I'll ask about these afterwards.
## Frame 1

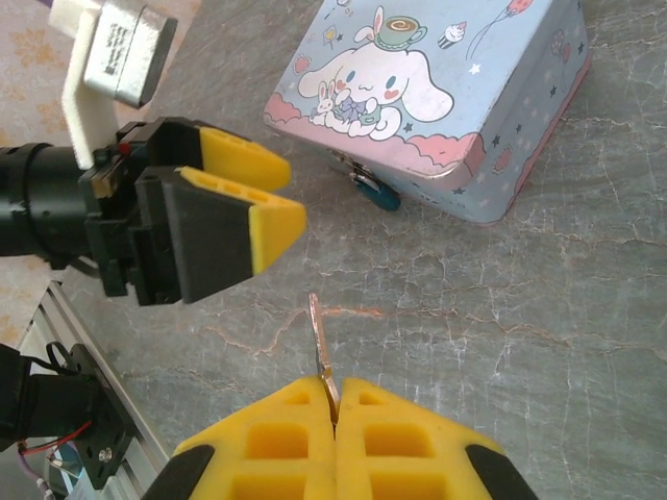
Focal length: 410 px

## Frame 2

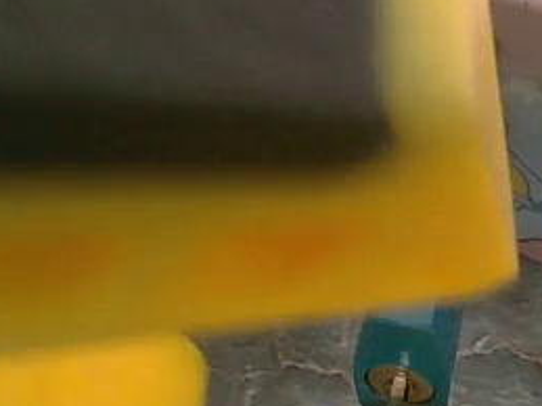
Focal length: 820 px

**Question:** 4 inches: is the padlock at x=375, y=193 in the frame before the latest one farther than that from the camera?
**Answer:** yes

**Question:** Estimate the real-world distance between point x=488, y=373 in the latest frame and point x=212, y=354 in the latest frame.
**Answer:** Straight line: 2.1 inches.

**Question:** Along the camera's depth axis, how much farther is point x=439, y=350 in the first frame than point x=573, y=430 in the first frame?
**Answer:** It's 2.0 inches farther away.

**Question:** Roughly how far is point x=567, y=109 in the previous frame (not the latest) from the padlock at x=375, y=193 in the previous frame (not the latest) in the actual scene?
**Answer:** Looks like 4.9 inches.

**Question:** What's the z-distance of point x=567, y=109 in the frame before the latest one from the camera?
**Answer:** That's 9.5 inches.

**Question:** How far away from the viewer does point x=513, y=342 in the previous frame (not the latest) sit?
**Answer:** Around 8.6 inches.

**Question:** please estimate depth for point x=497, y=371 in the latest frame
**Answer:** Depth: 5.7 inches.

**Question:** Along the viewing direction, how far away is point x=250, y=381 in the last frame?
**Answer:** Point x=250, y=381 in the last frame sits about 6.2 inches away.

